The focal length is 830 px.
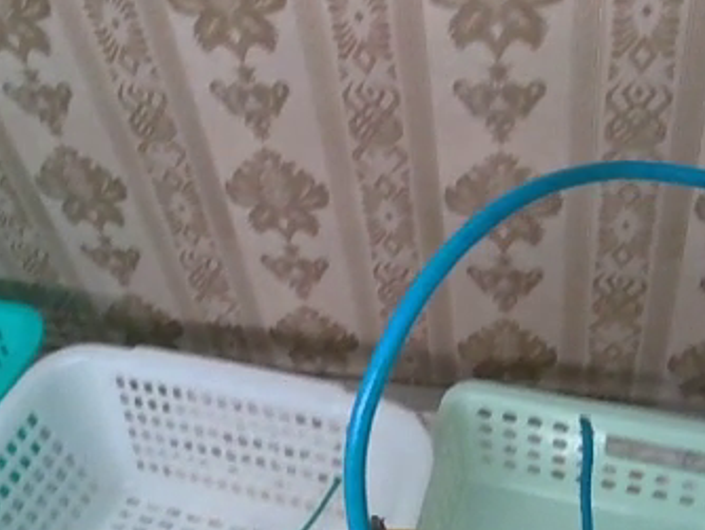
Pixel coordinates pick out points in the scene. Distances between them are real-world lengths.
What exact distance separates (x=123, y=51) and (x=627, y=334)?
359 millimetres

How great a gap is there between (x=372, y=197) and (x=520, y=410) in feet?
0.506

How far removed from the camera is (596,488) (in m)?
0.494

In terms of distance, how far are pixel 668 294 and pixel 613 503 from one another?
0.431 feet

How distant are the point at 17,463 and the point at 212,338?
18.3 centimetres

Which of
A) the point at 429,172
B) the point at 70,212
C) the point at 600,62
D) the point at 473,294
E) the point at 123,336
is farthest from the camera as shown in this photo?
the point at 123,336

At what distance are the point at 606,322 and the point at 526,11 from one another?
0.733 feet

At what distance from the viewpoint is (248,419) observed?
1.619ft

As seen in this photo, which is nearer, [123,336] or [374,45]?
[374,45]

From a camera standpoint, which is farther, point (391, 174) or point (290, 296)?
point (290, 296)

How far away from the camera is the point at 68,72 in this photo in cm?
49.2

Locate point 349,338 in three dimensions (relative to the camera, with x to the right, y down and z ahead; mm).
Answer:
(-2, 54, 604)

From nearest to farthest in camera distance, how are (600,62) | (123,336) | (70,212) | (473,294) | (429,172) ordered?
(600,62), (429,172), (473,294), (70,212), (123,336)

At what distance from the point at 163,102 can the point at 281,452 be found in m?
0.221

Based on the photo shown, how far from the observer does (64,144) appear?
0.534 metres

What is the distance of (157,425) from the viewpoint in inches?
20.76

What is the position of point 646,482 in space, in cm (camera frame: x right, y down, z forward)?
(17.1, 12.6, 47.5)

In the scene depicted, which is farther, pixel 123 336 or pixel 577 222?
pixel 123 336

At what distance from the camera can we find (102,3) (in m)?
0.452

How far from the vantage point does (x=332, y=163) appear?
49.4 centimetres

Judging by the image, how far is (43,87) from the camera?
0.505 metres

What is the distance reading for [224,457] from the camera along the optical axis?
0.520m

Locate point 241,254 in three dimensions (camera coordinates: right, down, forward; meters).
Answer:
(-0.076, -0.007, 0.568)
